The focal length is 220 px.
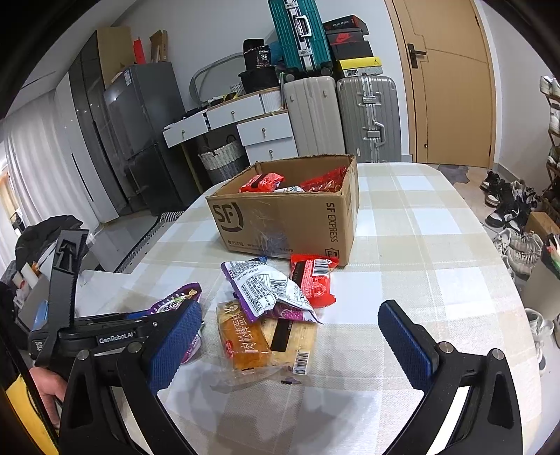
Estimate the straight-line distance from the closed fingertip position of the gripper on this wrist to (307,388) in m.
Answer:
0.110

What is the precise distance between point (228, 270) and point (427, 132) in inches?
77.31

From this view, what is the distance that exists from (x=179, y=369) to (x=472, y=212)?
21.03 inches

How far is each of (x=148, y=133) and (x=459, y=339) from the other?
1.992m

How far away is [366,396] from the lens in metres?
0.149

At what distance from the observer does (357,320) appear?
21.6 cm

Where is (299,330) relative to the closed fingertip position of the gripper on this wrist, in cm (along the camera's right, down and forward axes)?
(0.8, 5.2, 7.5)

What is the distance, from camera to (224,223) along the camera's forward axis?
0.313m

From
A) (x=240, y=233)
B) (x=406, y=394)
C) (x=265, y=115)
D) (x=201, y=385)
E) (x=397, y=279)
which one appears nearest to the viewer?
(x=406, y=394)

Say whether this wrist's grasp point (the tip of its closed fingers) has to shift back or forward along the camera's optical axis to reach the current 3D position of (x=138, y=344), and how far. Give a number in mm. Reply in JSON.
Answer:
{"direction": "back", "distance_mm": 69}

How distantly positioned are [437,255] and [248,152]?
52.06 inches

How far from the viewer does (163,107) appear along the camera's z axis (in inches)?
51.85

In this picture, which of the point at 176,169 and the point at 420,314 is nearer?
the point at 420,314

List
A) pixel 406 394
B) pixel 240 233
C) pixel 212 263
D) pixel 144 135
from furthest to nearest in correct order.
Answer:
pixel 144 135
pixel 212 263
pixel 240 233
pixel 406 394

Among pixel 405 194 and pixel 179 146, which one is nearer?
pixel 405 194

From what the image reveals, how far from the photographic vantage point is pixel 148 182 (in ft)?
5.181

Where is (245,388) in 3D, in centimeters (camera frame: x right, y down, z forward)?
(-4.5, 14.8, 17.8)

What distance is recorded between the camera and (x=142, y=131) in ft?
4.172

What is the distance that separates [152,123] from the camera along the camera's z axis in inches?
49.29

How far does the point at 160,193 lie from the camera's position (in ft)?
5.331

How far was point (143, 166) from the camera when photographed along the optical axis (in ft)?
4.810

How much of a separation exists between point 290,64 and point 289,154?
598 mm

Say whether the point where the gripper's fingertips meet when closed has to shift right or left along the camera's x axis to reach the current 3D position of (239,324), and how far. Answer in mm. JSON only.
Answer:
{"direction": "left", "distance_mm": 48}

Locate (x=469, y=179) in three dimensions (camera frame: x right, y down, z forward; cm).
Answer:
(146.8, -51.6, 124.0)

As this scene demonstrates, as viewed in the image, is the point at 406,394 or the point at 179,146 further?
the point at 179,146

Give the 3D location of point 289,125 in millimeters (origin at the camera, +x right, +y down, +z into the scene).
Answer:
(-2, -703, 1152)

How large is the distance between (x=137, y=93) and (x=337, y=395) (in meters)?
2.011
